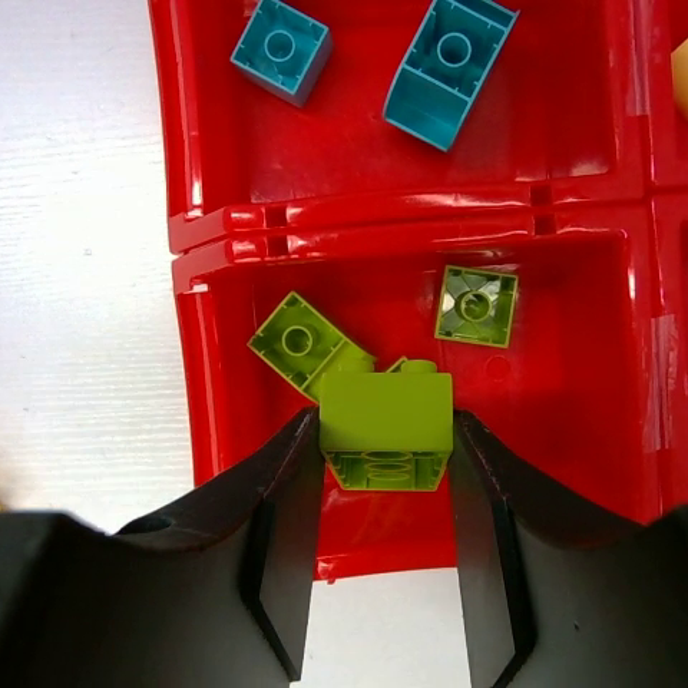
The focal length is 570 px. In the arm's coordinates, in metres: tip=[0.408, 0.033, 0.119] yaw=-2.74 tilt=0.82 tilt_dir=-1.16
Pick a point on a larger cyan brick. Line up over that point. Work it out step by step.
Larger cyan brick: at (450, 69)
Where the gripper would land: (385, 420)
Error right in the picture ≈ 0.025 m
Error up in the picture ≈ 0.122 m
Picture right, in the arm's axes = (cos(yaw), sin(yaw)) = (cos(-2.74), sin(-2.74)) = (-0.920, -0.391)
Picture up, in the arm's axes = (-sin(yaw), cos(yaw)) = (0.391, -0.920)
Move = error right * picture right + error up * picture up = 0.025 * (-0.920, -0.391) + 0.122 * (0.391, -0.920) = (0.025, -0.122) m
Target = tip + move = (0.408, 0.033) + (0.025, -0.122) = (0.433, -0.089) m
Length of the move = sqrt(0.025^2 + (-0.122)^2) = 0.125 m
Lined up before the move (within 0.02 m)? 0.125 >= 0.02, so no
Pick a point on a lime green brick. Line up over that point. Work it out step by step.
Lime green brick: at (387, 409)
Where the gripper would land: (385, 420)
Error right in the picture ≈ 0.001 m
Error up in the picture ≈ 0.006 m
Picture right, in the arm's axes = (cos(yaw), sin(yaw)) = (cos(-2.74), sin(-2.74)) = (-0.920, -0.391)
Picture up, in the arm's axes = (-sin(yaw), cos(yaw)) = (0.391, -0.920)
Move = error right * picture right + error up * picture up = 0.001 * (-0.920, -0.391) + 0.006 * (0.391, -0.920) = (0.001, -0.006) m
Target = tip + move = (0.408, 0.033) + (0.001, -0.006) = (0.409, 0.027) m
Length of the move = sqrt(0.001^2 + (-0.006)^2) = 0.006 m
Lined up before the move (within 0.02 m)? 0.006 < 0.02, so yes
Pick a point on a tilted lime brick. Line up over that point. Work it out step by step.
Tilted lime brick: at (298, 341)
Where the gripper would land: (385, 420)
Error right in the picture ≈ -0.039 m
Error up in the picture ≈ 0.018 m
Picture right, in the arm's axes = (cos(yaw), sin(yaw)) = (cos(-2.74), sin(-2.74)) = (-0.920, -0.391)
Picture up, in the arm's axes = (-sin(yaw), cos(yaw)) = (0.391, -0.920)
Move = error right * picture right + error up * picture up = -0.039 * (-0.920, -0.391) + 0.018 * (0.391, -0.920) = (0.043, -0.001) m
Target = tip + move = (0.408, 0.033) + (0.043, -0.001) = (0.451, 0.032) m
Length of the move = sqrt(0.043^2 + (-0.001)^2) = 0.043 m
Lined up before the move (within 0.02 m)? 0.043 >= 0.02, so no
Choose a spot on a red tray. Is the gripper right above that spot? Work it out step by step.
Red tray: at (412, 215)
Where the gripper would land: (385, 420)
Error right in the picture ≈ 0.009 m
Error up in the picture ≈ 0.060 m
Picture right, in the arm's axes = (cos(yaw), sin(yaw)) = (cos(-2.74), sin(-2.74)) = (-0.920, -0.391)
Picture up, in the arm's axes = (-sin(yaw), cos(yaw)) = (0.391, -0.920)
Move = error right * picture right + error up * picture up = 0.009 * (-0.920, -0.391) + 0.060 * (0.391, -0.920) = (0.015, -0.059) m
Target = tip + move = (0.408, 0.033) + (0.015, -0.059) = (0.423, -0.026) m
Length of the move = sqrt(0.015^2 + (-0.059)^2) = 0.061 m
Lined up (within 0.02 m)? 0.061 >= 0.02, so no
